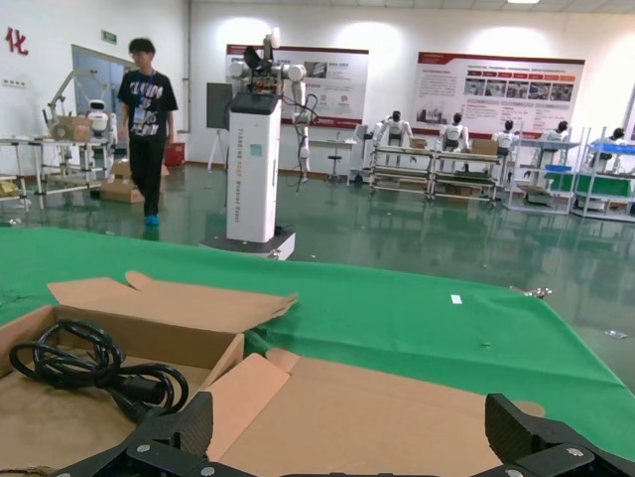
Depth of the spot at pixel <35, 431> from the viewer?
The spot at pixel <35, 431> is at a depth of 0.35 metres.

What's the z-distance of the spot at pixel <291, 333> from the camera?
Looking through the camera, the spot at pixel <291, 333> is about 0.55 metres away.

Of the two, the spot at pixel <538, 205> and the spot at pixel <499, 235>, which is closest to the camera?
In the comparison between the spot at pixel <538, 205> and the spot at pixel <499, 235>, the closer to the camera is the spot at pixel <499, 235>.

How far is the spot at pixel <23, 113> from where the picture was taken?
The spot at pixel <23, 113> sits 4.54 metres from the camera.

